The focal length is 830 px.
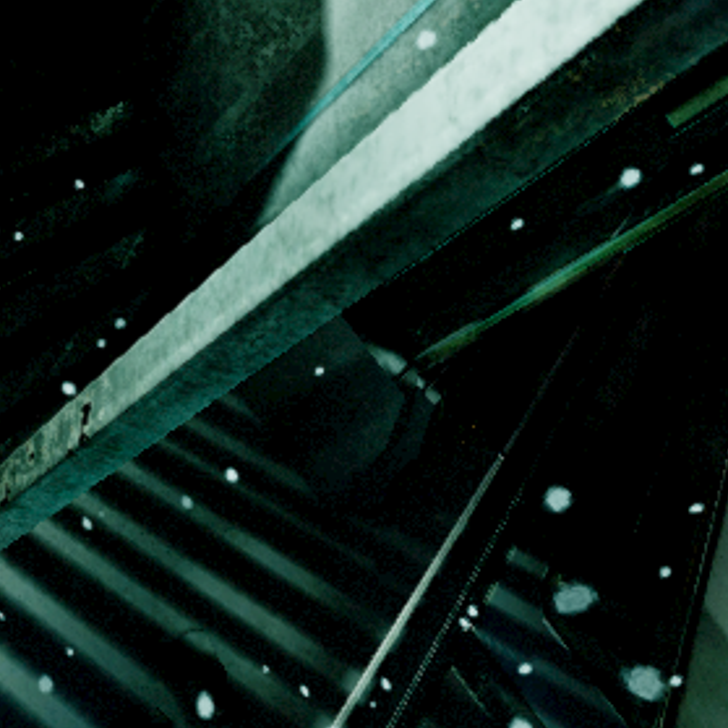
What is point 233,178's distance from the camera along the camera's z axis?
2.51 metres

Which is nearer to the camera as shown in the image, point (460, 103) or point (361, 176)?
point (460, 103)

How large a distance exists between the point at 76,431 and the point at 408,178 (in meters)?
0.64

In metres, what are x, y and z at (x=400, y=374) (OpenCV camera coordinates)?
(0.10, 0.02, 2.61)

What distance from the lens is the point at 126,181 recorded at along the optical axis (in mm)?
2497

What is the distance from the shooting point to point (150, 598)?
2.40 metres

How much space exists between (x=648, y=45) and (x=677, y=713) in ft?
12.7

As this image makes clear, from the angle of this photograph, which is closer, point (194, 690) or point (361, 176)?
point (361, 176)

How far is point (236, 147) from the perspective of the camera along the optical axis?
2.45 meters

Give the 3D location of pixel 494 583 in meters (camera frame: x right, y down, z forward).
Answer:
(0.50, 0.85, 3.40)

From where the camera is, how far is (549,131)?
62 cm

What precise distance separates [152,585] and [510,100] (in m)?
2.13

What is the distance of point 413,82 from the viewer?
2.09 m

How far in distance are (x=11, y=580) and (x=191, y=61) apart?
1526 millimetres

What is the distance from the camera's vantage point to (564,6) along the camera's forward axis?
0.57 m

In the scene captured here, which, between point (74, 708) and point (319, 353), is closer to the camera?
point (74, 708)

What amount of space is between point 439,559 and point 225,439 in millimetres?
996

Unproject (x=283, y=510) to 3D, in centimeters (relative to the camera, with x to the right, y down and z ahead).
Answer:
(-28, 48, 284)

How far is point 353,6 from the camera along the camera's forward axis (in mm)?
2066

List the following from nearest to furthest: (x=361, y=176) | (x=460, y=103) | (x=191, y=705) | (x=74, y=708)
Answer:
(x=460, y=103) < (x=361, y=176) < (x=74, y=708) < (x=191, y=705)

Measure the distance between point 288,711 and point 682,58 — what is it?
239 cm

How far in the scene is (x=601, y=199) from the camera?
2.07m

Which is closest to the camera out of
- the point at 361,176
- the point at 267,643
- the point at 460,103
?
the point at 460,103
